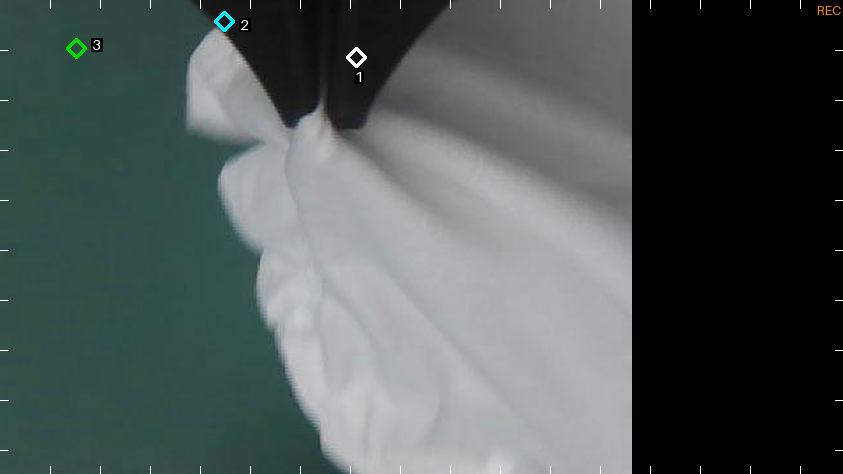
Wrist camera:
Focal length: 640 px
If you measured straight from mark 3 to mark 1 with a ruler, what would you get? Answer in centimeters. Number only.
28.8

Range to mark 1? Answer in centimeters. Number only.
9.1

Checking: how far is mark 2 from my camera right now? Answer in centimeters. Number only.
8.4

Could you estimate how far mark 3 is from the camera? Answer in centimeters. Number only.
33.8

